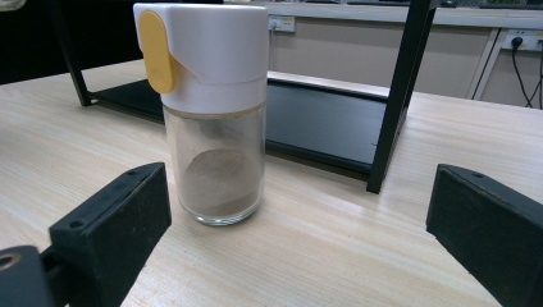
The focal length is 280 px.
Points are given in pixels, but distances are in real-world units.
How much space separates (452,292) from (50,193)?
296mm

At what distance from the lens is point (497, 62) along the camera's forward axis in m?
1.14

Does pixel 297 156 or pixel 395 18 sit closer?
pixel 297 156

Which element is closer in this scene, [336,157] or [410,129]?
[336,157]

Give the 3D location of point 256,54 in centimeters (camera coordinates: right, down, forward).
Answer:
(-0.8, -5.5, 15.3)

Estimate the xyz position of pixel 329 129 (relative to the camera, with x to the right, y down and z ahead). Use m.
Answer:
(0.068, -0.028, 0.325)

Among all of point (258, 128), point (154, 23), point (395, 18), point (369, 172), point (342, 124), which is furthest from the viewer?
point (395, 18)

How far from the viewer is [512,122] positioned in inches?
16.29

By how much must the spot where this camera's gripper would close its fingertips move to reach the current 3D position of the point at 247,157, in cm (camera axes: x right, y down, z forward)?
(-2.4, -0.4, 7.2)

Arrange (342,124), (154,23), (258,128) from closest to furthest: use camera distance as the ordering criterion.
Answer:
(154,23) < (258,128) < (342,124)

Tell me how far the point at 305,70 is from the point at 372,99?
126.6 cm

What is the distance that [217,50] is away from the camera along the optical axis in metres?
0.14

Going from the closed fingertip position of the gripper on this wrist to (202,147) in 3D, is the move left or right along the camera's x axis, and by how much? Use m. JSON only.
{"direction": "left", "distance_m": 0.050}

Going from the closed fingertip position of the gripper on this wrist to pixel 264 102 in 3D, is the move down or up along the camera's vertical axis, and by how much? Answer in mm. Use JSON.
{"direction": "up", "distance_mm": 40}

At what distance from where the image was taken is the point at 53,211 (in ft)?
0.68

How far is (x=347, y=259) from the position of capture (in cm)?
18.0

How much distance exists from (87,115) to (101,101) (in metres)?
0.03

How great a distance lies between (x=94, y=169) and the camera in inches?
10.16

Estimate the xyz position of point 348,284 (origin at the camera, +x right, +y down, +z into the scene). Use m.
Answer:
(0.046, 0.077, 0.163)

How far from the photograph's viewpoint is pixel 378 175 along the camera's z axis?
0.778 ft

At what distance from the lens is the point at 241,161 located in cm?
18.2

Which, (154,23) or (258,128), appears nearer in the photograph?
(154,23)

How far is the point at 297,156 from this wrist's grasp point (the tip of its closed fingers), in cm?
16.2

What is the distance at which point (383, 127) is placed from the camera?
0.742ft

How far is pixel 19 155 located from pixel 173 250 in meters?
0.22

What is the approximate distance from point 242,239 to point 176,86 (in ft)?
0.36

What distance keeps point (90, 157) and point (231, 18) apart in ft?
0.74
